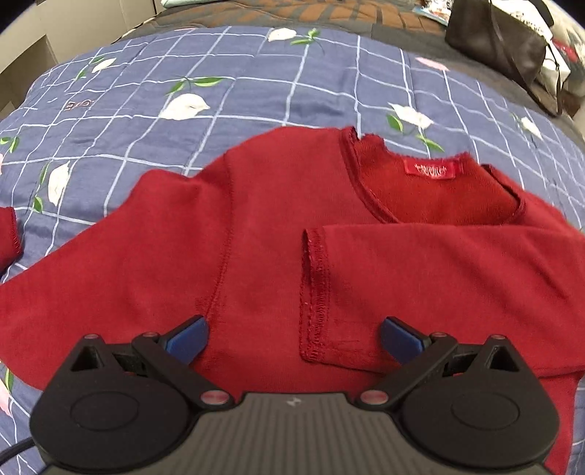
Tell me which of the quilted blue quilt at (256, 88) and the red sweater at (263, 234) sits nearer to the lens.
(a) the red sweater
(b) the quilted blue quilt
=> a
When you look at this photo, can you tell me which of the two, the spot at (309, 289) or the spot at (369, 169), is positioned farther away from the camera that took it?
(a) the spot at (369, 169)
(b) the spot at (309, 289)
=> a
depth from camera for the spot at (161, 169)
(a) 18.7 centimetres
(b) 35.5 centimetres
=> a
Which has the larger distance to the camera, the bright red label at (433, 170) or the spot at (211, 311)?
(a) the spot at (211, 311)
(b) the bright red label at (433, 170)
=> b
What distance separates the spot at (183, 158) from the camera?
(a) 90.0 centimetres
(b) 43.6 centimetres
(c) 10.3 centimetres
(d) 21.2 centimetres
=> d
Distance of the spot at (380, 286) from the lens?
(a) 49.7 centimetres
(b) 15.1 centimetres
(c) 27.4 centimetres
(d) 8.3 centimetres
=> b
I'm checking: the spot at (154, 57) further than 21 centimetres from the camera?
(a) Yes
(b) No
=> a
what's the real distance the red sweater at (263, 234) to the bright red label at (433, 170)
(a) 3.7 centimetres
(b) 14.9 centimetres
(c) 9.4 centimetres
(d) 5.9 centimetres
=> b
